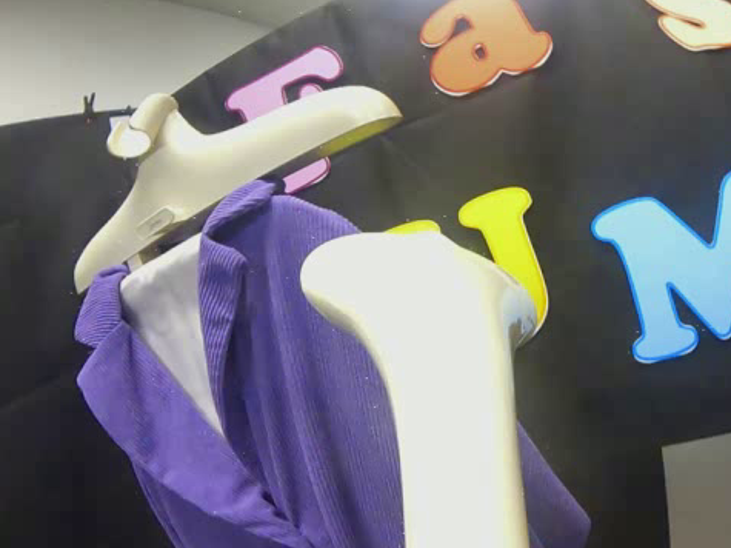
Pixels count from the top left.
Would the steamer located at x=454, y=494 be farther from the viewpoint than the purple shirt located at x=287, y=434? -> No.
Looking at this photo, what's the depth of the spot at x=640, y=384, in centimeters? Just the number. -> 74.0
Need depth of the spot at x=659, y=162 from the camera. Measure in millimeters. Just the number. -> 710
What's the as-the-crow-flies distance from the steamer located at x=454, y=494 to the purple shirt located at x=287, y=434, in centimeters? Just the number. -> 23.6
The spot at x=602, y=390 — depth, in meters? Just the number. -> 0.773
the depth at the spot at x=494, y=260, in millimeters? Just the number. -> 850
